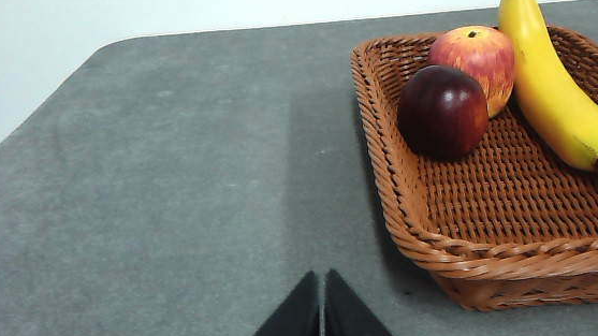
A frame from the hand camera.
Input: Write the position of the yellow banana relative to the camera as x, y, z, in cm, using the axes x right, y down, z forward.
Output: (16.4, -2.4, 31.6)
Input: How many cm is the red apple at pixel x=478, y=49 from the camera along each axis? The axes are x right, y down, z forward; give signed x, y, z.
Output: (11.6, -8.8, 36.5)
